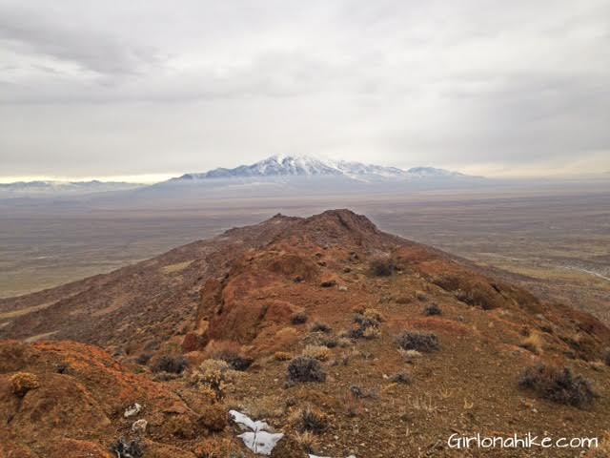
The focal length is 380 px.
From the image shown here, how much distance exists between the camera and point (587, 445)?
645cm

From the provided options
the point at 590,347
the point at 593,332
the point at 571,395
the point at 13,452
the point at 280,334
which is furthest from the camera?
the point at 593,332

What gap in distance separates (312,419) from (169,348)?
1160cm

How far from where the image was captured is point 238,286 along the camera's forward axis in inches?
709

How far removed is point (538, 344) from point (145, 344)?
54.8 ft

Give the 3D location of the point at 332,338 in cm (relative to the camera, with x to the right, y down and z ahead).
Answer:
(81, 326, 1132)

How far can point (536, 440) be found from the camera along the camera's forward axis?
6527mm

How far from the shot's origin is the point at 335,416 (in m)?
6.81

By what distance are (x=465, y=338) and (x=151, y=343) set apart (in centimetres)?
1439

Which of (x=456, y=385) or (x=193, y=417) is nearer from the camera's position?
(x=193, y=417)

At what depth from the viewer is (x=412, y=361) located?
9.67m

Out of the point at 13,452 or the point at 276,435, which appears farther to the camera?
the point at 276,435

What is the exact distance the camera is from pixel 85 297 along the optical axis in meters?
37.9

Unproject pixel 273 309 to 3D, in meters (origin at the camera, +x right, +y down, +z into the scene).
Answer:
(-1.21, 3.06, 14.43)

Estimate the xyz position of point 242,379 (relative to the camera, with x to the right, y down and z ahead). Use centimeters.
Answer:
(-143, 345, 871)

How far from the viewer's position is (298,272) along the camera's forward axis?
745 inches

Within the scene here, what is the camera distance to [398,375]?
8.61 metres

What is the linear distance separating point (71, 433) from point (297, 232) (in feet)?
86.9

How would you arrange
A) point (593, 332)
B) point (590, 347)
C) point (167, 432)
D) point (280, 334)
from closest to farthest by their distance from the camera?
point (167, 432) < point (280, 334) < point (590, 347) < point (593, 332)

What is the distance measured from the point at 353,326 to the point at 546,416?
19.3 feet

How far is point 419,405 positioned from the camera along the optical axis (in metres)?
7.43

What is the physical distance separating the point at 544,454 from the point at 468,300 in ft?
35.1

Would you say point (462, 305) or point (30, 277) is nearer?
point (462, 305)
